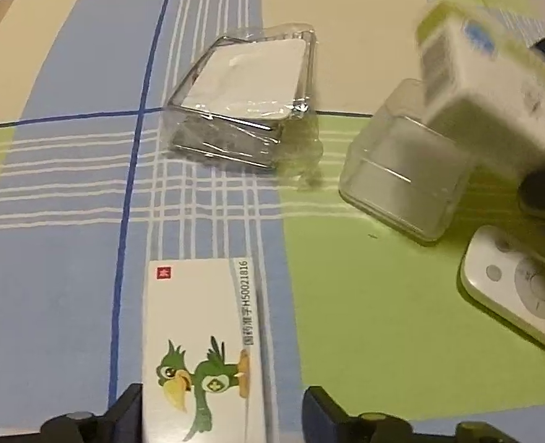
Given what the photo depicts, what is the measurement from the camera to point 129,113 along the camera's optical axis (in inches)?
9.57

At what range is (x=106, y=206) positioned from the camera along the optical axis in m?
0.206

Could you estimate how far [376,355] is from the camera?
6.88 inches

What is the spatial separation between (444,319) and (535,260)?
0.056 metres

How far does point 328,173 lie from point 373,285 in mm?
64

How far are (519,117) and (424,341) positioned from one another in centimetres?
9.8

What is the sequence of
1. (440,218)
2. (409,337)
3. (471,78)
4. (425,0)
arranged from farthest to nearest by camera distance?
1. (425,0)
2. (440,218)
3. (409,337)
4. (471,78)

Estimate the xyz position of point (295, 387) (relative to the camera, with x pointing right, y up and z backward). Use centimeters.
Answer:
(0.9, -6.1, -16.4)

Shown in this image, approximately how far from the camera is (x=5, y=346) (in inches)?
6.35

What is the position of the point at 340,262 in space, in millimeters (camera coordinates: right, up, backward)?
(30, -17, -199)

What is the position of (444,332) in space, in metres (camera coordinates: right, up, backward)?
(0.074, -0.045, -0.183)

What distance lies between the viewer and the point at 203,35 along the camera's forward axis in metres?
0.292

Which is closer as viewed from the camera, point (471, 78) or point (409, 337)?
point (471, 78)

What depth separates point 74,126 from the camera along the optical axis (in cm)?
23.5

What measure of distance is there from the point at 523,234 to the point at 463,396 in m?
0.100

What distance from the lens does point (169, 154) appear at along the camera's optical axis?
0.746 ft

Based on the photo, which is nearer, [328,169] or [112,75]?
[328,169]

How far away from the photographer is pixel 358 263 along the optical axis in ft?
0.654

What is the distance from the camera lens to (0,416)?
0.473 feet

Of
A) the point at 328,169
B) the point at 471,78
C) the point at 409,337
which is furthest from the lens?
the point at 328,169

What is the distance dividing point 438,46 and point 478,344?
0.125 metres

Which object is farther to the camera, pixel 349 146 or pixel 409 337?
pixel 349 146

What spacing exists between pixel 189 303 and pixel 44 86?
0.624ft
